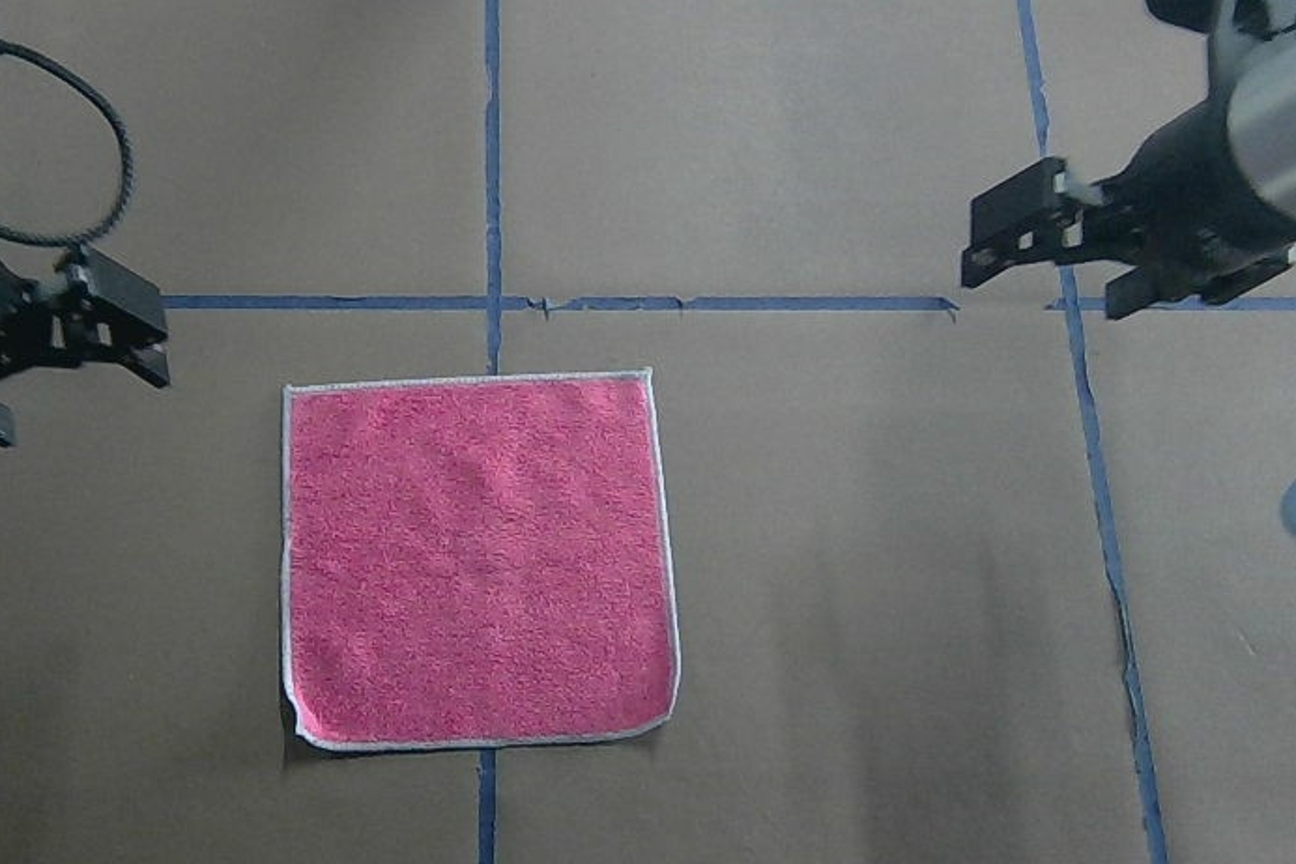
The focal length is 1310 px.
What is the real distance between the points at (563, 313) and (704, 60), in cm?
23.6
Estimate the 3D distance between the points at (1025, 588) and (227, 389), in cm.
53.3
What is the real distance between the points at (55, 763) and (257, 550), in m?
0.174
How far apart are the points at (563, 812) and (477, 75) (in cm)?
53.1
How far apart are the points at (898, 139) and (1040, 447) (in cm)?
24.9
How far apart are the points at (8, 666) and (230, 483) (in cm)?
17.5
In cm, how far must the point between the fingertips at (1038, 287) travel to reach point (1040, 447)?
17.4
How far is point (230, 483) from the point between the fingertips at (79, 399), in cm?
18.0
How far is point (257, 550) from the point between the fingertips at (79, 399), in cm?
18.5
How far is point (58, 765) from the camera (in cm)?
78.8
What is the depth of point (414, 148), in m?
0.939
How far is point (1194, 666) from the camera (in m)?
0.816
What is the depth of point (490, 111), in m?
0.951
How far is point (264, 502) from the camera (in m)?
0.847
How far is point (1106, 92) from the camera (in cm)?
96.9
